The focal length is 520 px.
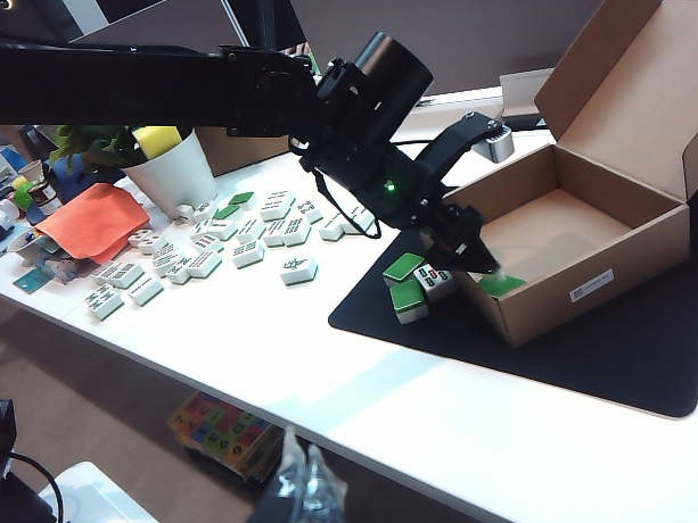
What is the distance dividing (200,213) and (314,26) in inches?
17.38

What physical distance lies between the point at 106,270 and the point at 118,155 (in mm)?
224

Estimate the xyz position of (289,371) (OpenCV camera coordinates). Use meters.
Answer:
(-0.065, 0.120, 0.565)

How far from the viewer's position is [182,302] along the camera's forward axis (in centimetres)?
77.3

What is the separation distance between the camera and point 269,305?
0.682m

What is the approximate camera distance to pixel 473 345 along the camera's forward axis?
19.37 inches

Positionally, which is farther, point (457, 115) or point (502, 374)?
point (457, 115)

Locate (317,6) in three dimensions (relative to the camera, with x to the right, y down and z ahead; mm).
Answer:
(-62, -494, 1006)

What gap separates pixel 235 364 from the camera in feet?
2.000

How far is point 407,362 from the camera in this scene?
0.510 m

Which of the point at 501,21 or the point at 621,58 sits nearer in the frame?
the point at 621,58

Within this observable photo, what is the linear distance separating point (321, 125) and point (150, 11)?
1005mm

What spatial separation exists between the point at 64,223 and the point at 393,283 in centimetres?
69.7

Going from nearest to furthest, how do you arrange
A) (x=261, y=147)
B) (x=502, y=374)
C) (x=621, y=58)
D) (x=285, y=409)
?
1. (x=502, y=374)
2. (x=285, y=409)
3. (x=621, y=58)
4. (x=261, y=147)

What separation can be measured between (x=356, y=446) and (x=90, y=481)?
0.999 feet

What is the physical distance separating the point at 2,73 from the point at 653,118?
0.559m

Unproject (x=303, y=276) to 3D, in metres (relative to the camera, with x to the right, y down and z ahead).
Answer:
(-0.061, 0.021, 0.689)

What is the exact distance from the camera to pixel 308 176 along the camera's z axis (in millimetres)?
976

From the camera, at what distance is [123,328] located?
778 mm

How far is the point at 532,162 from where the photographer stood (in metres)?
0.613

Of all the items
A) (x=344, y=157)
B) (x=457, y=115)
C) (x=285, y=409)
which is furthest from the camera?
(x=457, y=115)

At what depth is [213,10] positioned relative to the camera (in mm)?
1136
